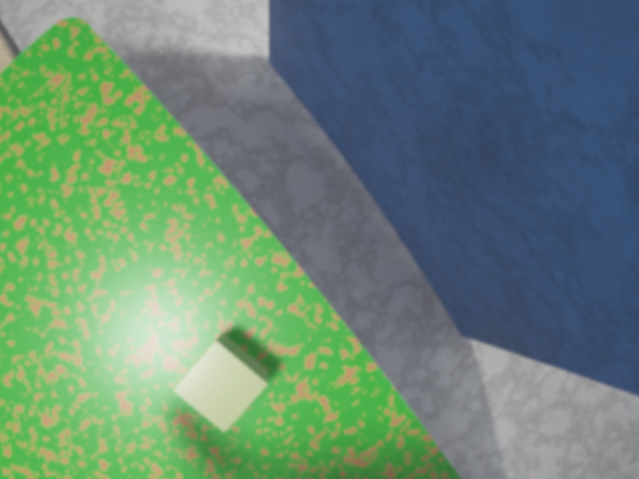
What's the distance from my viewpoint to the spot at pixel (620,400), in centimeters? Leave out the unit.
103.0
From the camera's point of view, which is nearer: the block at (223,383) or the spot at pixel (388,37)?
block at (223,383)
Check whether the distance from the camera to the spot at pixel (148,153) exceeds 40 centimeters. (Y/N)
N
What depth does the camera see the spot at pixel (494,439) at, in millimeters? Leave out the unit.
979
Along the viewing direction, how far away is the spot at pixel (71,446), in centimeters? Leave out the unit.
19.3
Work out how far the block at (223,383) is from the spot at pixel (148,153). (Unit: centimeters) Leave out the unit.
11.2
